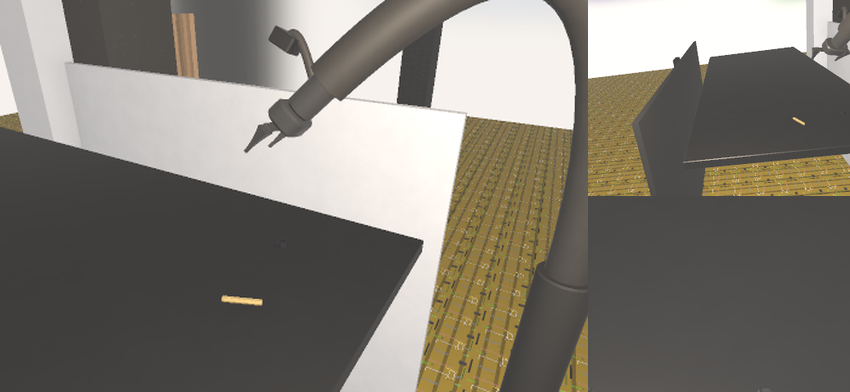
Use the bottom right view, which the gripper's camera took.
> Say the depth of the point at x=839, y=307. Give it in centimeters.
Approximately 37.3 cm.
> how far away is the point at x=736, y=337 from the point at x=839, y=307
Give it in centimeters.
Around 14.4 cm.
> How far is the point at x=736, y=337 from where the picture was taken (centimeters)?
Depth: 37.5 cm.
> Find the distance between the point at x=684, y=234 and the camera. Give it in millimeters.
468 mm, roughly.
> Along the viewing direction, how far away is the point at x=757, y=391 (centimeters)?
Roughly 33.9 cm.
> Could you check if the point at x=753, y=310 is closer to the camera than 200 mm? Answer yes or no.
no
